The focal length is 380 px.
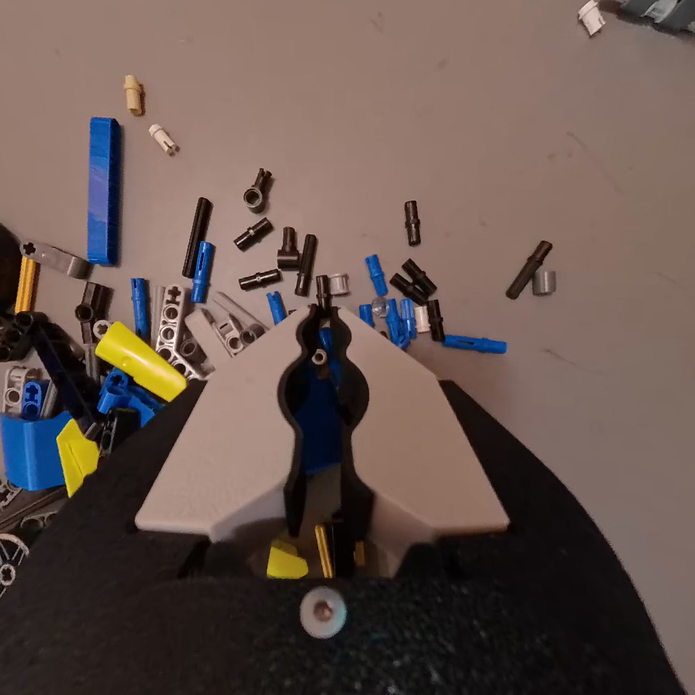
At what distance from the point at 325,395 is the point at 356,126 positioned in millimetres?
106

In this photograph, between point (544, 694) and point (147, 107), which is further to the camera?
point (147, 107)

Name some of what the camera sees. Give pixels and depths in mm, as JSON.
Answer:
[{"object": "grey counter", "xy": [364, 43], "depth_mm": 148}, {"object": "long blue beam", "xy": [103, 190], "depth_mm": 140}, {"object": "black pin", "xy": [321, 289], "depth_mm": 150}]

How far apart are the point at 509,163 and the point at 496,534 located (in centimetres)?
14.0

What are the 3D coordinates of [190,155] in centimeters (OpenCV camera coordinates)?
(-6.3, -7.6, 14.8)

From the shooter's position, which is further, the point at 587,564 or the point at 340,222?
the point at 340,222

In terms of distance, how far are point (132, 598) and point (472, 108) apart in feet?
0.59

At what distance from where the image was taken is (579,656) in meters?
0.05

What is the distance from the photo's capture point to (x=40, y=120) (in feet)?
0.47

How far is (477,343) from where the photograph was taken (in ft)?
0.50

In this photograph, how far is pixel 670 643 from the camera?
16.7cm

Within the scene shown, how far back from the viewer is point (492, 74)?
0.493 ft

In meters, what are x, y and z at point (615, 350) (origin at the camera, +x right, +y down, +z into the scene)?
(0.106, 0.001, 0.159)

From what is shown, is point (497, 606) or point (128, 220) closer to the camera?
point (497, 606)

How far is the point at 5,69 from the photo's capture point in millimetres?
143

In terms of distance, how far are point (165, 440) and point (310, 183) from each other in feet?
0.37

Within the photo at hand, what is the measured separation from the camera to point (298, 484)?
0.07 metres

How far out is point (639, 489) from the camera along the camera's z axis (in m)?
0.16
